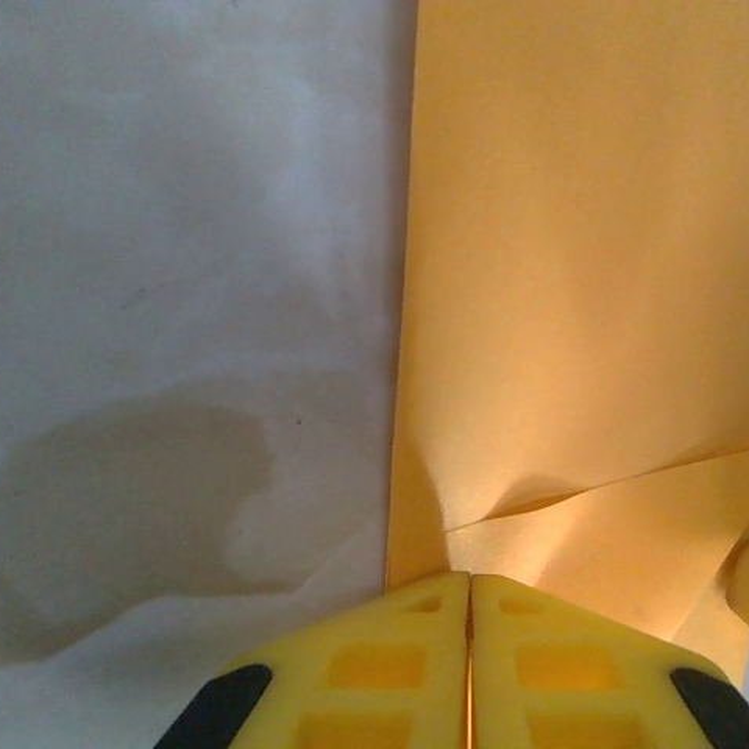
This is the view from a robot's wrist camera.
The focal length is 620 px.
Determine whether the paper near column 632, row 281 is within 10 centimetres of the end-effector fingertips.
yes
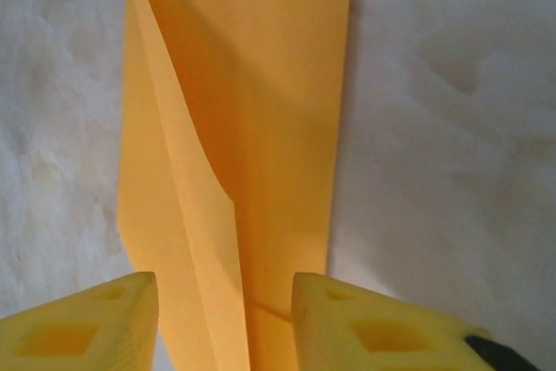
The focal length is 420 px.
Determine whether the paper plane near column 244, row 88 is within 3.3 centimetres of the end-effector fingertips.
no
